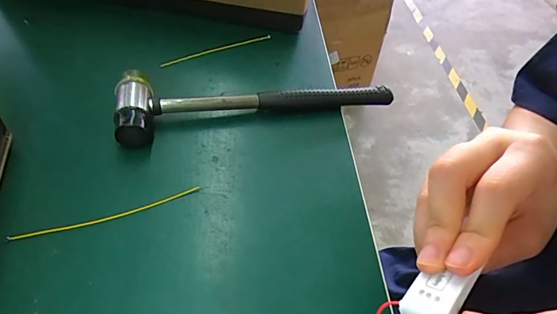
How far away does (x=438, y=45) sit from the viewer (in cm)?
189.9

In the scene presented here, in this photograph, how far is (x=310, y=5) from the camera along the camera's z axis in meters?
0.427

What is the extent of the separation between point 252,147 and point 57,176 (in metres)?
0.154

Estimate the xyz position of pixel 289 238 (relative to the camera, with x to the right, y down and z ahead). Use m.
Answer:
(0.008, 0.059, 0.275)

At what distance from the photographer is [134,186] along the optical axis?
0.291 meters

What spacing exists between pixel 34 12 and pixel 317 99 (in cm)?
35.8

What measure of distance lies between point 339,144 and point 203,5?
0.789ft

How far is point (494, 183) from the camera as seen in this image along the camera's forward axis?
0.536ft

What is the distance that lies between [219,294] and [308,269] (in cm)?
6.1

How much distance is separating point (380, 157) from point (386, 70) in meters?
0.497

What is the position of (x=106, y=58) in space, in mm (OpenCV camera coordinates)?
(-216, -123, 479)

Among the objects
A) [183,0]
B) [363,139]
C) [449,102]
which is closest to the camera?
[183,0]

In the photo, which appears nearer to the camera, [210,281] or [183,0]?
[210,281]

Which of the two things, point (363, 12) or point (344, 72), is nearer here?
point (363, 12)

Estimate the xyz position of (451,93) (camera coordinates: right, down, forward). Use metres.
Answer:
(0.752, -0.275, 1.656)

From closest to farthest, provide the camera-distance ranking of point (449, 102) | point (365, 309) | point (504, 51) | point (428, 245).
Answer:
point (428, 245)
point (365, 309)
point (449, 102)
point (504, 51)

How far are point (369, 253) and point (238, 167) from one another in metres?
0.122

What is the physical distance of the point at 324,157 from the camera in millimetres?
327

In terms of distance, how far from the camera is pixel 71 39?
0.467 metres

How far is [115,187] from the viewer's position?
290mm

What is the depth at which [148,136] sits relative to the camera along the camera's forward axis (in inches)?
12.11

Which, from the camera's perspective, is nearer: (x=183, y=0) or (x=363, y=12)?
(x=183, y=0)

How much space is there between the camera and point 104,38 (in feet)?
1.553
